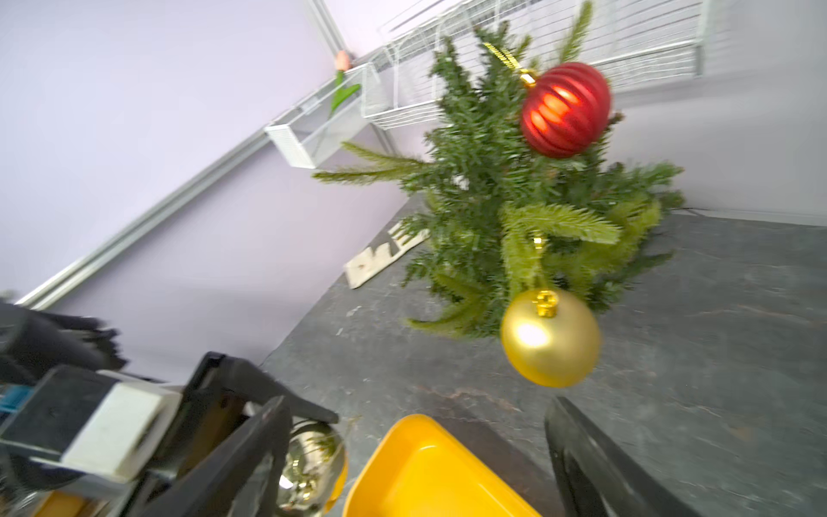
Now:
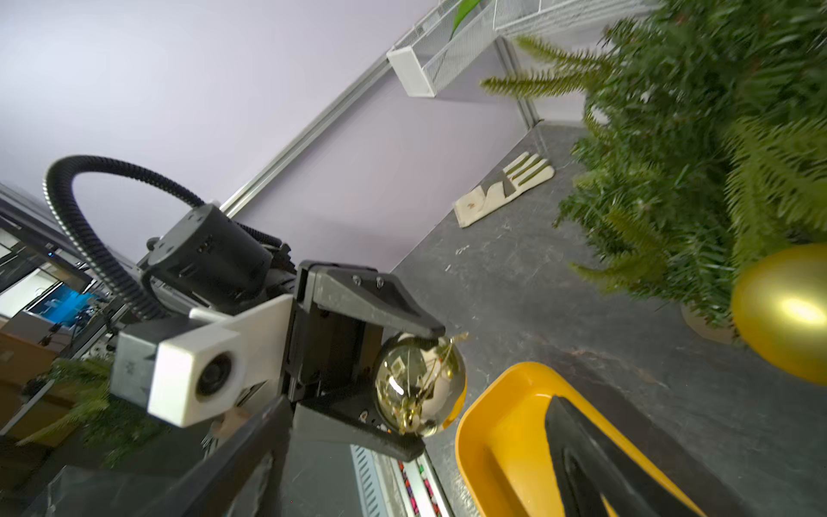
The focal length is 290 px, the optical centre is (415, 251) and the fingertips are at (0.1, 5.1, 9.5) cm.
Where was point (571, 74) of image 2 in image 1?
[394, 168]
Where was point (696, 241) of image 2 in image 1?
[502, 288]
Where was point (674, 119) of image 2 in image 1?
[470, 201]
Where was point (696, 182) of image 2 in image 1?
[488, 246]
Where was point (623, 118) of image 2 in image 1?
[442, 199]
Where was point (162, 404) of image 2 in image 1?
out of view
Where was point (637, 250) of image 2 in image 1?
[465, 299]
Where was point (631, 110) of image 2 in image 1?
[449, 193]
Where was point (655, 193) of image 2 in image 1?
[456, 257]
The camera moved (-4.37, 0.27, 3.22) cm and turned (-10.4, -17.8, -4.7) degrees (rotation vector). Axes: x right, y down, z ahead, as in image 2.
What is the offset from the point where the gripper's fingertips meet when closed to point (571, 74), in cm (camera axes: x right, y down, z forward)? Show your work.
In image 1: (394, 168)
Lens distortion: small
Without the rotation = (394, 168) rotated by (10.4, 17.8, 4.7) degrees = (498, 105)
Disparity in x = 498 - 571 = -73 px
Pixels from centre = 498 - 415 = 83 px
Depth = (focal length * move right - pixels from centre * move ahead) / disparity = (290 * (-4.37) - 83 * 3.22) / (-73) = (-1267.3 - 267.26) / (-73) = -1534.56 / (-73) = 21.0 cm
Right of the camera ~ 11.3 cm
Down from the camera ~ -11.9 cm
From the fingertips = (right, down, depth) - fingertips = (11.3, -11.9, 21.0) - (0.1, 5.1, 9.5) = (11.2, -17.0, 11.5) cm
Would the fingertips close on that exact spot? no
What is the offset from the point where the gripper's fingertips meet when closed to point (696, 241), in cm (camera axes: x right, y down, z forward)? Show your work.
In image 1: (502, 288)
Lens distortion: small
Without the rotation = (502, 288) rotated by (10.4, 17.8, 4.7) degrees = (611, 249)
Disparity in x = 611 - 696 = -85 px
Pixels from centre = 611 - 415 = 196 px
Depth = (focal length * move right - pixels from centre * move ahead) / disparity = (290 * (-4.37) - 196 * 3.22) / (-85) = (-1267.3 - 631.12) / (-85) = -1898.42 / (-85) = 22.3 cm
Right of the camera = (x - centre x) * depth / focal length = (696 - 415) * 22.3 / 290 = 21.6 cm
Down from the camera = (y - centre y) * depth / focal length = (241 - 251) * 22.3 / 290 = -0.8 cm
From the fingertips = (right, down, depth) - fingertips = (21.6, -0.8, 22.3) - (0.1, 5.1, 9.5) = (21.5, -5.9, 12.8) cm
Would the fingertips close on that exact spot? no
